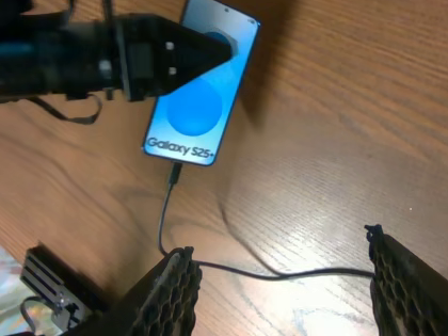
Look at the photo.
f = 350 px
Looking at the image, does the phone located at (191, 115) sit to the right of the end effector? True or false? False.
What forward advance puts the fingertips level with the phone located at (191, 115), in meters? 0.24
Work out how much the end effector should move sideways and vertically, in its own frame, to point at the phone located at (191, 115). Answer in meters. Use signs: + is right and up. (-0.08, -0.05)
